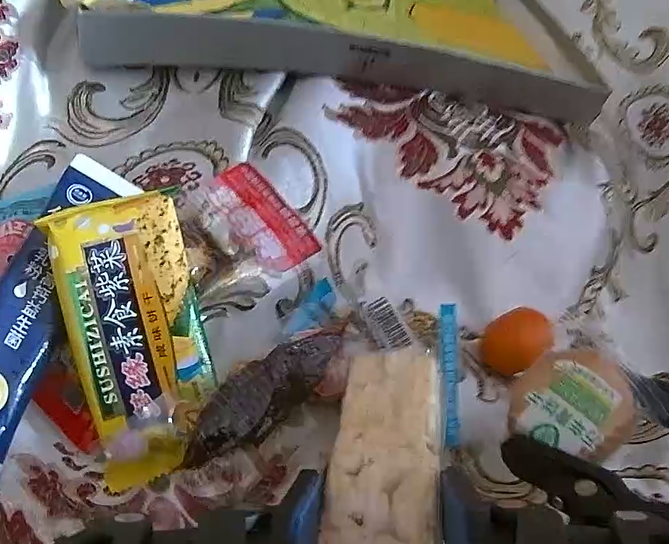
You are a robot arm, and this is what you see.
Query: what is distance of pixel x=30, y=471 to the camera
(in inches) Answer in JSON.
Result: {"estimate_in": 6.9}
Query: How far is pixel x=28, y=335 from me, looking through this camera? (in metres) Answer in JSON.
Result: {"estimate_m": 0.185}
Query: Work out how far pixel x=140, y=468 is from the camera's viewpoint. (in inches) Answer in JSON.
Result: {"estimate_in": 7.5}
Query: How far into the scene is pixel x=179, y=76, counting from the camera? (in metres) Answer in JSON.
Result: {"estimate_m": 0.311}
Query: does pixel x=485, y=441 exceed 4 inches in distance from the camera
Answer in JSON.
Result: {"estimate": true}
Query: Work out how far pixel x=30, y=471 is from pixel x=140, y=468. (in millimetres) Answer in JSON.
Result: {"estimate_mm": 44}
